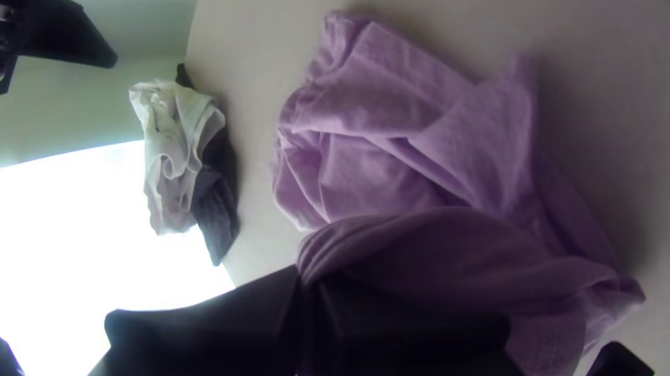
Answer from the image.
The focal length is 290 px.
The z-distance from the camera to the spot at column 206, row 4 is 36.4 centimeters.
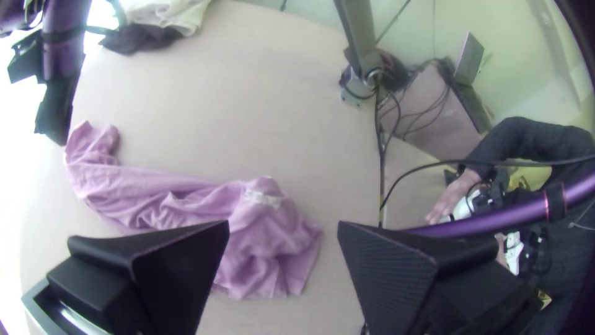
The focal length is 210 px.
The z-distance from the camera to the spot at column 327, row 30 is 54.8 centimeters.
